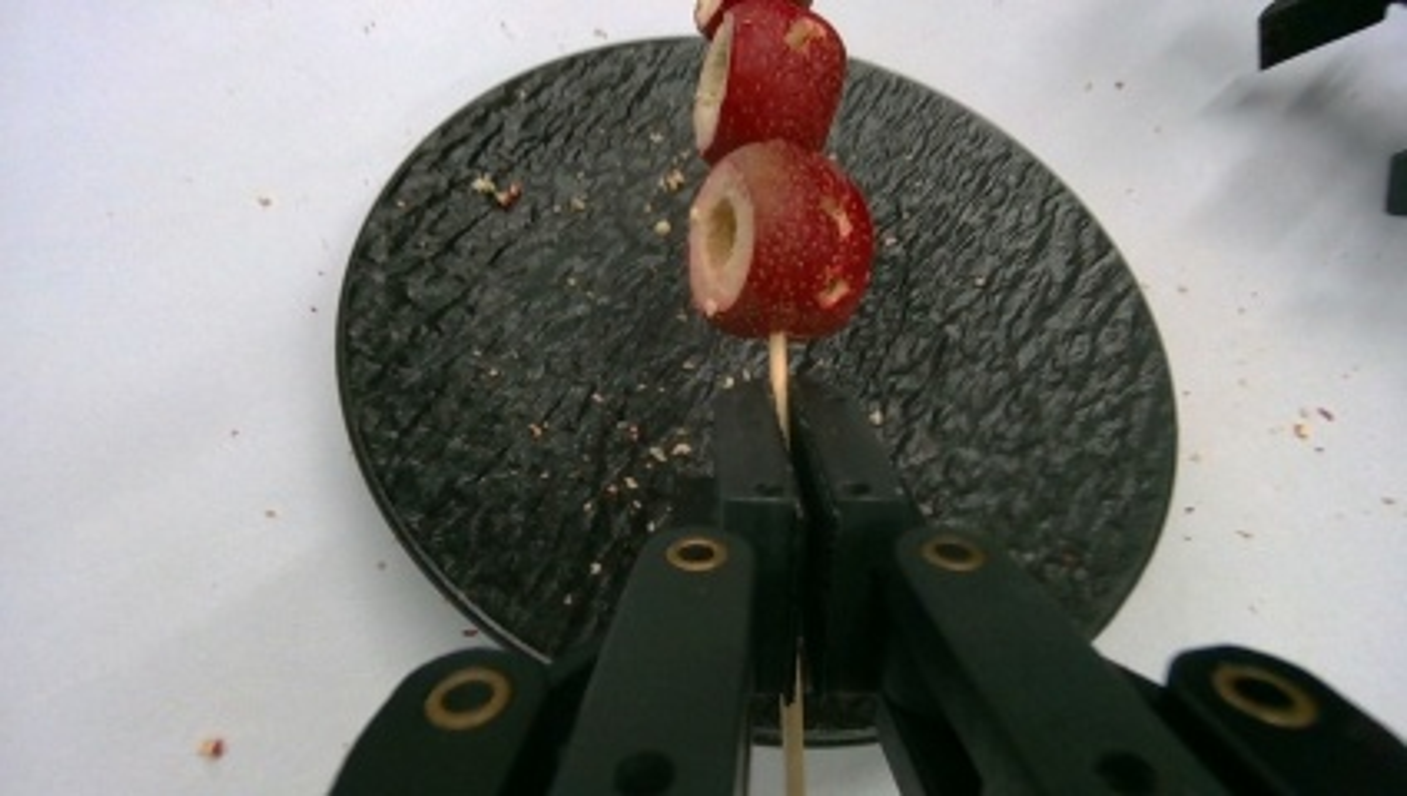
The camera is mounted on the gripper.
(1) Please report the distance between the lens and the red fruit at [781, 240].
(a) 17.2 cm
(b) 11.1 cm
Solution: (b)
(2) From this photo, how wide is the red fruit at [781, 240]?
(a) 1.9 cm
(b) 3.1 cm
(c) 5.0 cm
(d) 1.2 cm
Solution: (b)
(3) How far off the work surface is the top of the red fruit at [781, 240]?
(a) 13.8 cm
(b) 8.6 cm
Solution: (b)
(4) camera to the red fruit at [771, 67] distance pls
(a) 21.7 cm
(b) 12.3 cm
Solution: (b)
